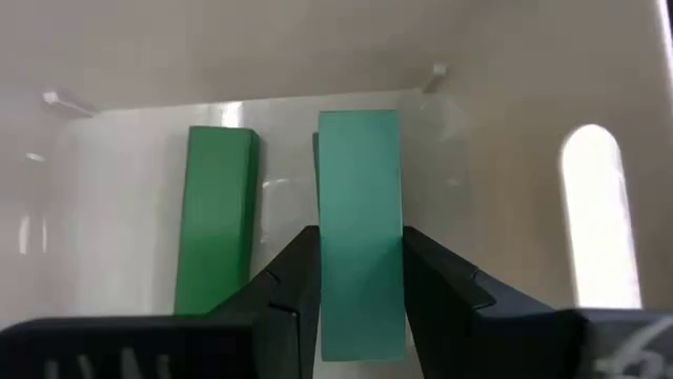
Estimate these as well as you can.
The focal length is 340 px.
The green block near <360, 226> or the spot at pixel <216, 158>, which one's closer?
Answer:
green block near <360, 226>
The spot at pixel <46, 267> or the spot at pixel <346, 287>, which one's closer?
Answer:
spot at pixel <346, 287>
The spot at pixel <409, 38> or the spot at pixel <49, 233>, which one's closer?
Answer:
spot at pixel <409, 38>
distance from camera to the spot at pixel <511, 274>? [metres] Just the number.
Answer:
0.112
